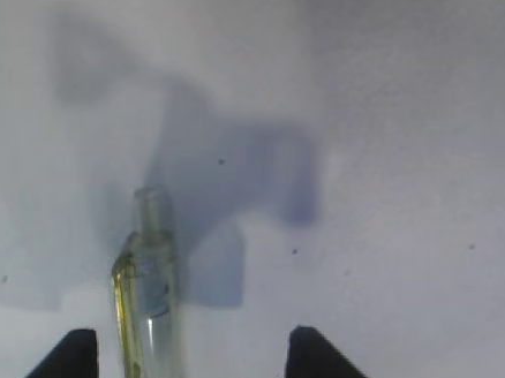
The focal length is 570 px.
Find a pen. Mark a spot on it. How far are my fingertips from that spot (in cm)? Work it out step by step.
Where the fingertips would meet: at (192, 369), depth ≈ 12.0 cm
Pen: at (155, 355), depth ≈ 13.9 cm
Ahead = object depth - fingertip depth = 13.9 - 12.0 = 1.9 cm
Right of the fingertips ≈ -0.9 cm
Down from the fingertips ≈ 0.2 cm
Total distance = √(ahead² + right² + down²) = √(1.9² + (-0.9)² + 0.2²) = 2.1 cm
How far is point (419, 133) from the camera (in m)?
0.130
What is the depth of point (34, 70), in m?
0.125
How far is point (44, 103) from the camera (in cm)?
12.8
